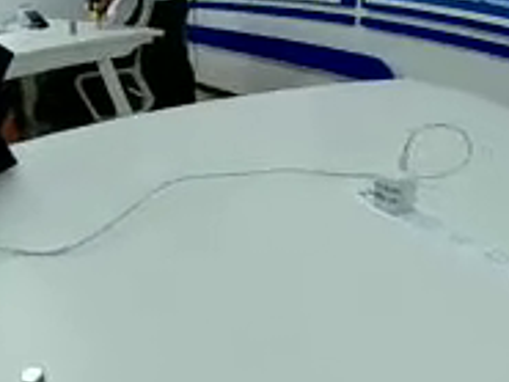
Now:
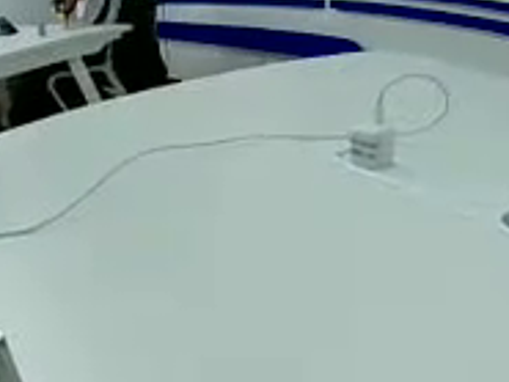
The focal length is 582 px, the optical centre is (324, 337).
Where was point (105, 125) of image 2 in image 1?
[137, 143]
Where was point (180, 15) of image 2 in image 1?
[211, 20]
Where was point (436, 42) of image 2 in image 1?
[463, 68]
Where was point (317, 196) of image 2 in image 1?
[340, 238]
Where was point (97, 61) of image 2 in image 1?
[126, 64]
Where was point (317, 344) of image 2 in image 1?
out of view
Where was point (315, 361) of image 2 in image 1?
out of view
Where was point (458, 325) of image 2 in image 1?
out of view
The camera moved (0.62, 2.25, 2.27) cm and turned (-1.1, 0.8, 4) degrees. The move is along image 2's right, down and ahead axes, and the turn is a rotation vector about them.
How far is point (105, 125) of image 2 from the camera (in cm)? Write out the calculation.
Same point in image 1: (137, 143)
Lens distortion: too large to triangulate
Estimated depth ≈ 70.3 cm
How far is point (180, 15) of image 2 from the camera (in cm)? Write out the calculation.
Same point in image 1: (211, 20)
Lens distortion: too large to triangulate
Estimated depth ≈ 373.4 cm
